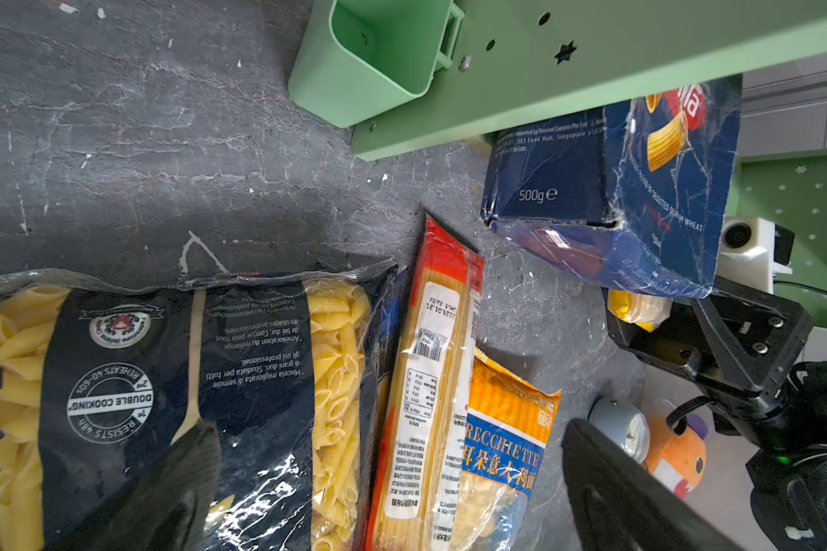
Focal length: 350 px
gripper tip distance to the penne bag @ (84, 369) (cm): 14.0
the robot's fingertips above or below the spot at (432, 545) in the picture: above
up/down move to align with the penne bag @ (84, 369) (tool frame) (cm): 2.3 down
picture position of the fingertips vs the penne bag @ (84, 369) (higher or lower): lower
